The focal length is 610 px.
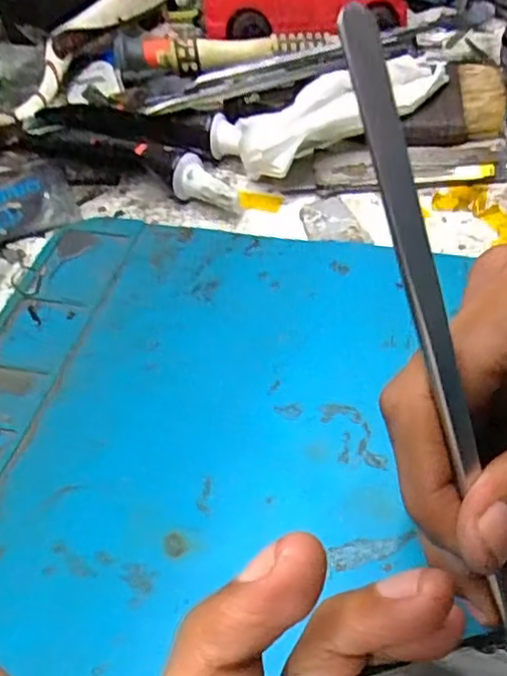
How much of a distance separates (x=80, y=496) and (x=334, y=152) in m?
0.175

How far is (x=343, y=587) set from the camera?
15.2 centimetres

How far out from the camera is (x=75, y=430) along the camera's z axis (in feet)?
0.676

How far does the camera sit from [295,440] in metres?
0.188

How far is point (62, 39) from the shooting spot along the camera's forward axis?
1.140ft

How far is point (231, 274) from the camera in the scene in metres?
0.244

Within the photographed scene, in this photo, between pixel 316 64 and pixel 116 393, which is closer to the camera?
pixel 116 393

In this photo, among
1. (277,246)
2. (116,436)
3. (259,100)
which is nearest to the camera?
(116,436)

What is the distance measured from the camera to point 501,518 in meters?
0.114

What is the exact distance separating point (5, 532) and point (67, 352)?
6.8 centimetres

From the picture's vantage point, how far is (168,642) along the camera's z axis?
151 millimetres

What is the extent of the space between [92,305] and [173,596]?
11.9 centimetres

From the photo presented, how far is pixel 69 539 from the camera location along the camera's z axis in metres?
0.179

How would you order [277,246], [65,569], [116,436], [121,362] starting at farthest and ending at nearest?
[277,246]
[121,362]
[116,436]
[65,569]

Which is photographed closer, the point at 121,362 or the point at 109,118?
the point at 121,362

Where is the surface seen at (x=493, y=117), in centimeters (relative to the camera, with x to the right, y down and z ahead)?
(10.5, -9.1, 27.6)

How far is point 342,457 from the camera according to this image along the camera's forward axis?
0.180 meters

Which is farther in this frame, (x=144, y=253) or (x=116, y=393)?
(x=144, y=253)

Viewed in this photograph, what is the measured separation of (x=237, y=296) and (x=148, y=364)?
4.1cm

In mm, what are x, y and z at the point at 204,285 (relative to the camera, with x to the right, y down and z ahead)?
(-16, -16, 242)

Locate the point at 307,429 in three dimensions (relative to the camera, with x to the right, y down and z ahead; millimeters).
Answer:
(17, 29, 190)

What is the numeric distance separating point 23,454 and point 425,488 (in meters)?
0.132

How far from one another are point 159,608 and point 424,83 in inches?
9.43
